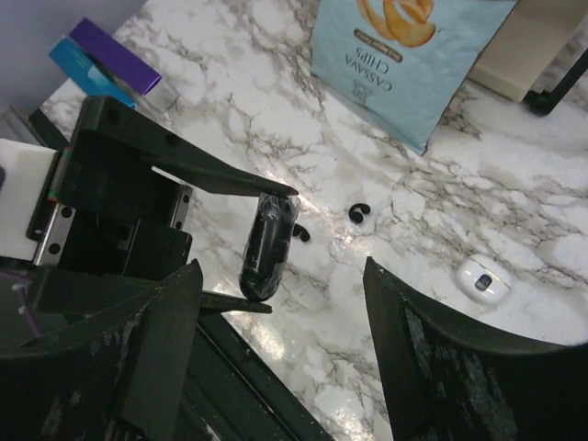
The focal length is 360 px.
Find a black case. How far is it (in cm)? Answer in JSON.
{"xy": [266, 248], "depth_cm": 20.5}
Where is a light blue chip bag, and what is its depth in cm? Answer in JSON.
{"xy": [413, 64], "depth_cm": 36.4}
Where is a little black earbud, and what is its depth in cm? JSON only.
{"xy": [301, 232], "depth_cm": 44.3}
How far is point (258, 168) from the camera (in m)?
0.484
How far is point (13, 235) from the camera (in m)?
0.177
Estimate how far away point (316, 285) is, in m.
0.435
